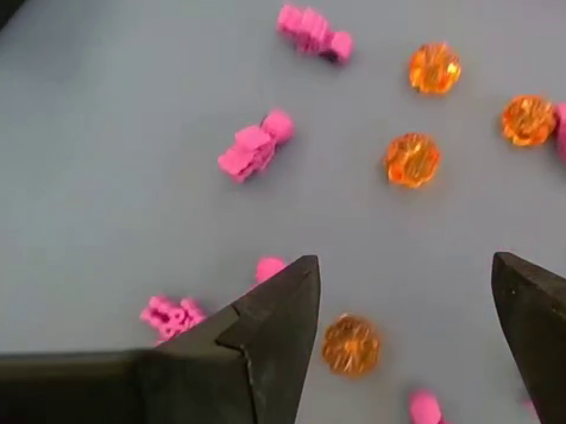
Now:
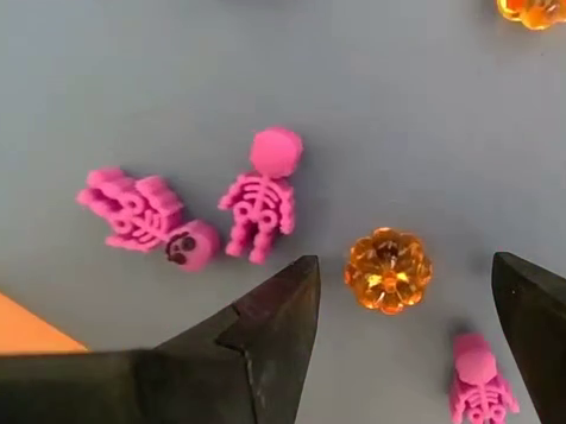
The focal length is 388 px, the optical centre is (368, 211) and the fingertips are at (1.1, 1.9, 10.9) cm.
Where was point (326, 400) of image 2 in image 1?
out of view
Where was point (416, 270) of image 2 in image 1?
[370, 340]
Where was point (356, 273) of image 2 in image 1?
[328, 349]
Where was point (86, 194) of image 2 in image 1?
[147, 312]
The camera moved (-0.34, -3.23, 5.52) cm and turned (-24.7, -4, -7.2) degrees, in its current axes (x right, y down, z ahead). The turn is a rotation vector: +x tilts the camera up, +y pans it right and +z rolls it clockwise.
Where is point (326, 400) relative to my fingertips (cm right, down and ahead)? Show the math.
Match in image 1: out of view, so can't triangulate
Depth ≈ 12.0 cm
Right of the camera = (x - centre x) · depth / focal length = (326 - 368) · 12.0 / 388 = -1.3 cm
Down from the camera = (y - centre y) · depth / focal length = (400 - 211) · 12.0 / 388 = 5.8 cm
From the fingertips = (right, down, depth) - fingertips = (-1.3, 5.8, 12.0) - (1.1, 1.9, 10.9) = (-2.4, 3.9, 1.1) cm
Between the fingers? no
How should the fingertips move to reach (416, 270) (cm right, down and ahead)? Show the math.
Match in image 1: (370, 340)
Lens distortion: small
With the camera's turn undone = (370, 340) rotated by (24.7, 4, 7.2) degrees = (392, 170)
Shift in y = 170 - 270 = -100 px
Pixels from centre = 170 - 211 = -41 px
Depth = (focal length · move down - pixels from centre · move ahead) / shift = (388 · (-3.23) - (-41) · 5.52) / (-100) = (-1253.24 - (-226.32)) / (-100) = -1026.92 / (-100) = 10.3 cm
Right of the camera = (x - centre x) · depth / focal length = (416 - 368) · 10.3 / 388 = 1.3 cm
Down from the camera = (y - centre y) · depth / focal length = (270 - 211) · 10.3 / 388 = 1.6 cm
From the fingertips = (right, down, depth) - fingertips = (1.3, 1.6, 10.3) - (1.1, 1.9, 10.9) = (0.2, -0.3, -0.6) cm
Between the fingers? yes
